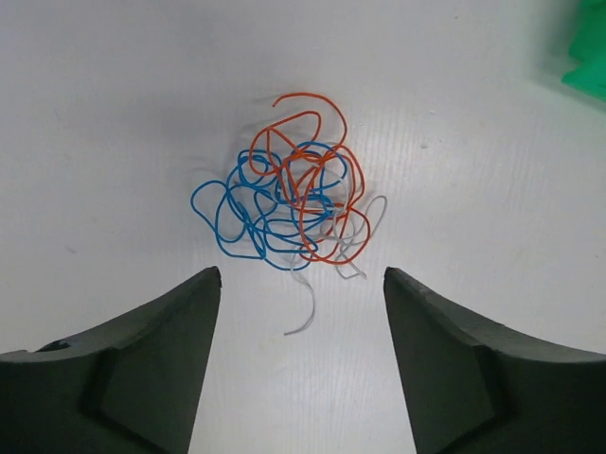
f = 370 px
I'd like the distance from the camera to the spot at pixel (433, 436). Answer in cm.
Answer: 9.2 cm
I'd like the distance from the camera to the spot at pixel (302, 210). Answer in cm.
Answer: 26.5 cm
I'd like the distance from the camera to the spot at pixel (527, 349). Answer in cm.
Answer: 6.8 cm
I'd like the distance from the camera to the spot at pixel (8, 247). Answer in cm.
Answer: 26.2 cm
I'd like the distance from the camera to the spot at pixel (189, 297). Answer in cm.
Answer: 10.9 cm
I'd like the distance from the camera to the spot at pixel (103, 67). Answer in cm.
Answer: 23.1 cm
